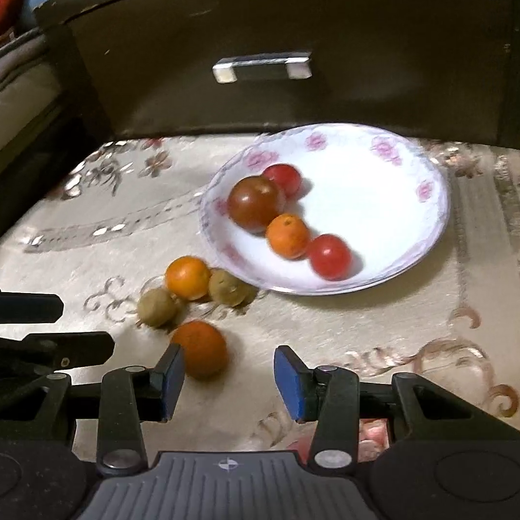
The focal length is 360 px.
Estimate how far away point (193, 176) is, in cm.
34.8
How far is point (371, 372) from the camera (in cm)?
18.6
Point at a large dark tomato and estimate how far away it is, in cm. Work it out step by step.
Position in the image: (256, 200)
Edge pixels: (235, 223), (273, 182)
Size in pixels = √((273 − 235)² + (223 − 182)²) = 56 px
True size ≈ 3.9 cm
Distance from the camera = focal length × true size ÷ size in pixels = 360 × 3.9 ÷ 56 = 25.1 cm
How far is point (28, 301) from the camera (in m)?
0.19
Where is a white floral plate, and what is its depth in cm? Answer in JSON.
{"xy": [372, 189], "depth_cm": 26.4}
